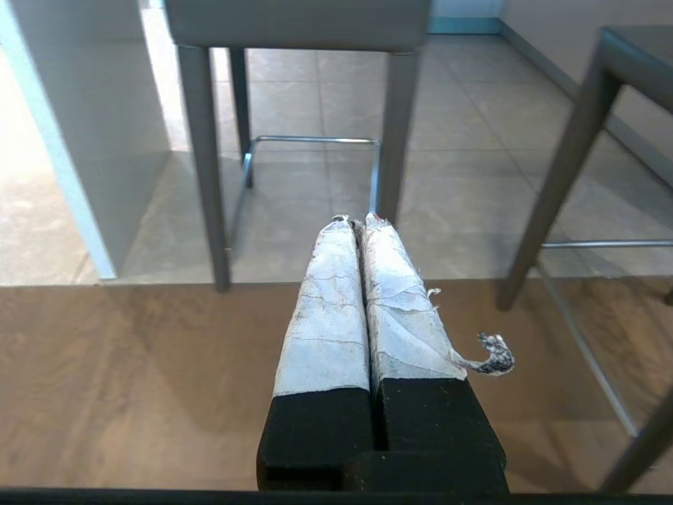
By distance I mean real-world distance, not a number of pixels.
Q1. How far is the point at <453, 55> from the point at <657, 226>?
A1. About 127.2 cm apart.

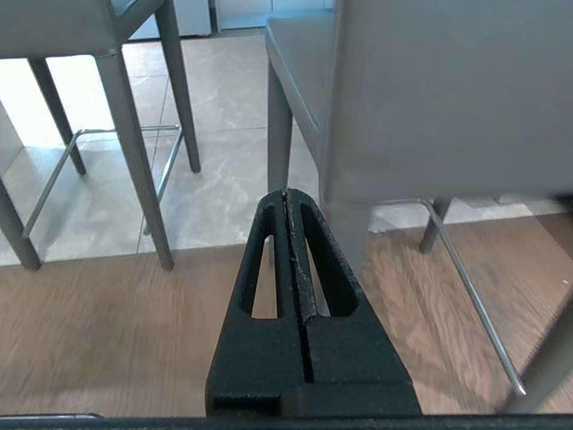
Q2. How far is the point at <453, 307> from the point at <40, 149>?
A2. About 139.7 cm apart.

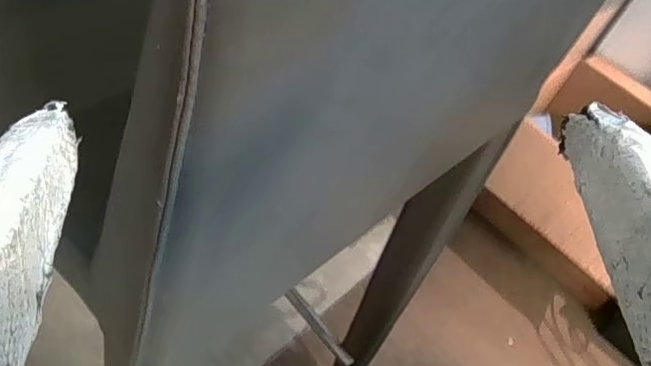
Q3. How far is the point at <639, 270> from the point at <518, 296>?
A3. About 106.9 cm apart.

